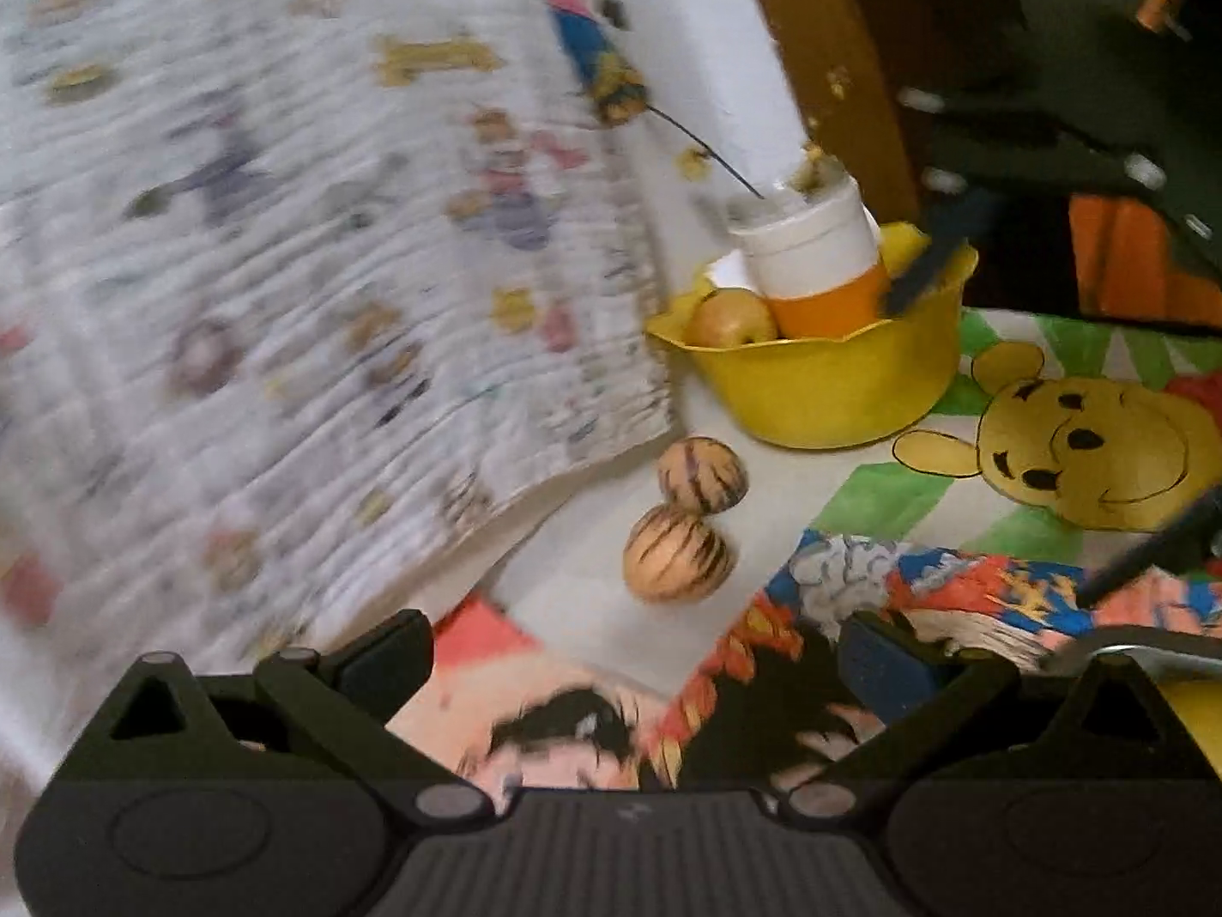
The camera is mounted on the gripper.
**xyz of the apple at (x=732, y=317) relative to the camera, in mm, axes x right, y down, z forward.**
[58, -88, 377]

